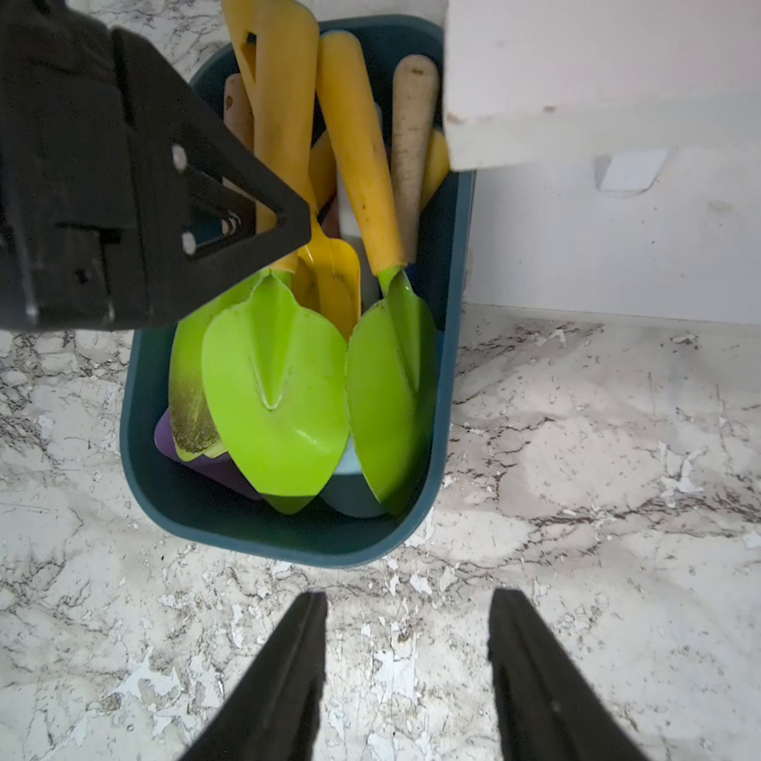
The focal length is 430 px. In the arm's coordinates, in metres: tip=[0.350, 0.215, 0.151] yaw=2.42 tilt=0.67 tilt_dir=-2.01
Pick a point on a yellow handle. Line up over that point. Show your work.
Yellow handle: pixel (345, 96)
Going straight down, the gripper lands at: (455, 528)
Gap right in the picture ≈ -0.038 m
Gap up in the picture ≈ 0.177 m
Picture right, in the arm's axes = (cos(yaw), sin(yaw)) = (cos(2.42), sin(2.42)) = (-0.751, 0.661)
Picture up, in the arm's axes = (-sin(yaw), cos(yaw)) = (-0.661, -0.751)
Move = gap right * picture right + gap up * picture up = -0.038 * (-0.751, 0.661) + 0.177 * (-0.661, -0.751) = (-0.088, -0.158) m
New position = tip + move = (0.350, 0.215) + (-0.088, -0.158) = (0.262, 0.057) m
Length of the move = sqrt((-0.088)^2 + (-0.158)^2) = 0.181 m
Lined up to begin with (within 0.02 m)? 0.181 >= 0.02, so no
